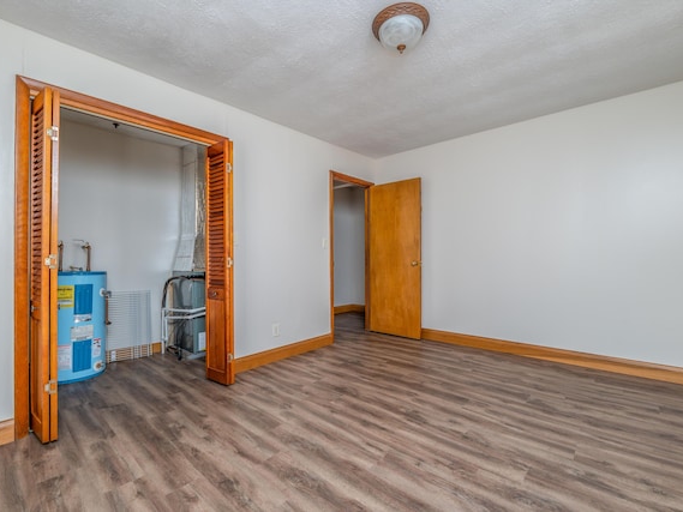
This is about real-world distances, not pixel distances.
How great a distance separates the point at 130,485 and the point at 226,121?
2.79m

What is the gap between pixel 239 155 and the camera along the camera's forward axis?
3.11 m

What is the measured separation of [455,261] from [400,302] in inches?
35.3

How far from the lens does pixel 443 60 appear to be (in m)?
2.28

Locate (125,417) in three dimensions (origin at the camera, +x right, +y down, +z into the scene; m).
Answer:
(-1.43, 1.07, 2.14)

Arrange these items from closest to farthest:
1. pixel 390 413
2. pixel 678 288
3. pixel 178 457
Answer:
pixel 178 457
pixel 390 413
pixel 678 288

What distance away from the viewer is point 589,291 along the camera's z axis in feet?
9.91

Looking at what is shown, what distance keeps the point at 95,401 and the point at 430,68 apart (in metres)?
3.53

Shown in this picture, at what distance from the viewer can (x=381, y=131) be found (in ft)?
11.9

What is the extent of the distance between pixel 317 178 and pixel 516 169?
2265mm

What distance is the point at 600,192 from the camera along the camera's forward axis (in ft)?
9.79

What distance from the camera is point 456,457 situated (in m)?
1.67

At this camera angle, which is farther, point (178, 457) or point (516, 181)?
point (516, 181)

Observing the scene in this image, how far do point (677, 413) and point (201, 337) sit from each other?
4015 mm

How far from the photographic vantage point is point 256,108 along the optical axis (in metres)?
3.09

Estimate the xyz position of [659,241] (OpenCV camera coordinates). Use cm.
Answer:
(277, -13, 271)

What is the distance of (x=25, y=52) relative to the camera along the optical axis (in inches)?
79.2

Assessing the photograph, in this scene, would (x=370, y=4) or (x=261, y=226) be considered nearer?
(x=370, y=4)

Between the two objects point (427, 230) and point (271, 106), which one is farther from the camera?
point (427, 230)

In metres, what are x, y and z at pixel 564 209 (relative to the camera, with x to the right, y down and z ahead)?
(2.27, -0.48, 3.18)

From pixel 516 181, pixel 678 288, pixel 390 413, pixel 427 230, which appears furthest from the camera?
pixel 427 230

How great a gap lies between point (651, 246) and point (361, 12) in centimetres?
306

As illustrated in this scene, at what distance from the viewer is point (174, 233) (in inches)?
155
